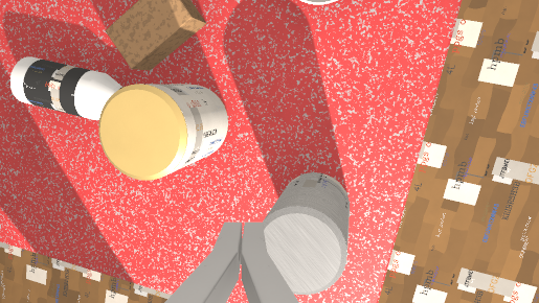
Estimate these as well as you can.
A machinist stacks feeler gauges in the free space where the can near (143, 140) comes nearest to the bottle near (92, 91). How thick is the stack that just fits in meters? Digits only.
0.018
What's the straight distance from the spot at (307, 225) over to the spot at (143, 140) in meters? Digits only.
0.137
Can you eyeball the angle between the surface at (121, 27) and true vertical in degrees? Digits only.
90
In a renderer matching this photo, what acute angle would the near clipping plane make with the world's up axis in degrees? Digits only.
75
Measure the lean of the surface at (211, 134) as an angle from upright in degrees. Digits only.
0
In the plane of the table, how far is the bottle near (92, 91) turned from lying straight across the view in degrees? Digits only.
12
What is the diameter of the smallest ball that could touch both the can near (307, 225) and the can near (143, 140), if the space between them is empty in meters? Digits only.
0.077
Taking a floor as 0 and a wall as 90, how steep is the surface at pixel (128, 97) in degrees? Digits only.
1
